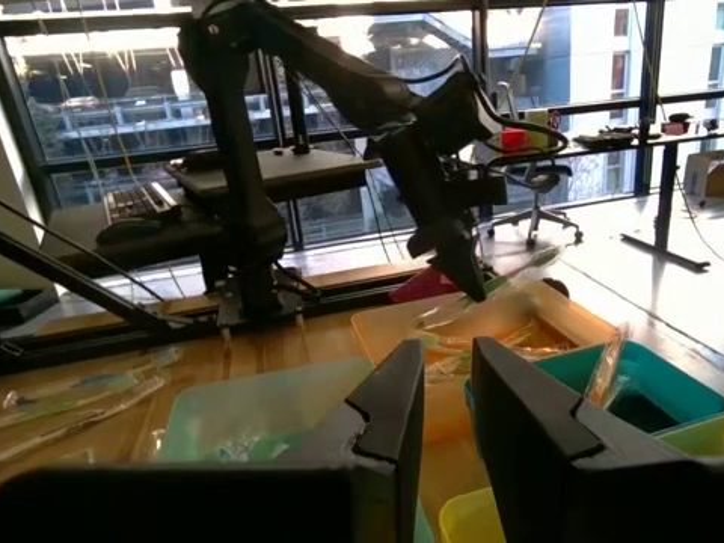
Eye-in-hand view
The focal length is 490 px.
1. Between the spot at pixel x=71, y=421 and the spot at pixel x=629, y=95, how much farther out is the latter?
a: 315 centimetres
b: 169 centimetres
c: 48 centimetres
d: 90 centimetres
a: 315 centimetres
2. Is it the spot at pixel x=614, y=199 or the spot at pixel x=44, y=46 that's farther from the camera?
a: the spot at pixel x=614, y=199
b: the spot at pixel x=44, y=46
a: the spot at pixel x=614, y=199
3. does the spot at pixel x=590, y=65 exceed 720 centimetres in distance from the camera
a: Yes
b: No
b: No
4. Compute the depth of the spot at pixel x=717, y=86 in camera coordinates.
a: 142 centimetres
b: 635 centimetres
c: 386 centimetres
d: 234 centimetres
c: 386 centimetres
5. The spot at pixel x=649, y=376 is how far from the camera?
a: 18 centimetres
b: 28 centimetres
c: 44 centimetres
c: 44 centimetres
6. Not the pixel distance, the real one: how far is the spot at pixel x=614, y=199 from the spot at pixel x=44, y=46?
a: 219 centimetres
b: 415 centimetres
b: 415 centimetres
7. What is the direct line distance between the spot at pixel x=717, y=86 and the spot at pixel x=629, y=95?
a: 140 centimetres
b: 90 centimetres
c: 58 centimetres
b: 90 centimetres
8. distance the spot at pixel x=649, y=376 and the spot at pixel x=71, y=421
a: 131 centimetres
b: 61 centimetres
b: 61 centimetres
